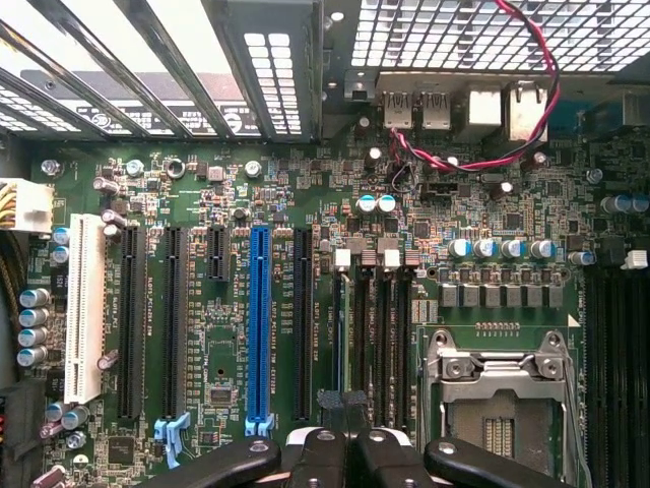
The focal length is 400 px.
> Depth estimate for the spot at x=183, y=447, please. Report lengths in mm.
Close to 194 mm.
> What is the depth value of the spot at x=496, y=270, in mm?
About 200 mm from the camera.
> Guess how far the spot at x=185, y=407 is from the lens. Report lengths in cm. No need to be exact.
Roughly 19 cm.
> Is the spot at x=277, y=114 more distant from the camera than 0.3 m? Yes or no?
No
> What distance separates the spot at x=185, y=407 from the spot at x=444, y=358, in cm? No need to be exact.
I'd say 13 cm.
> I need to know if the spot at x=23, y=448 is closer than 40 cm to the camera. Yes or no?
Yes
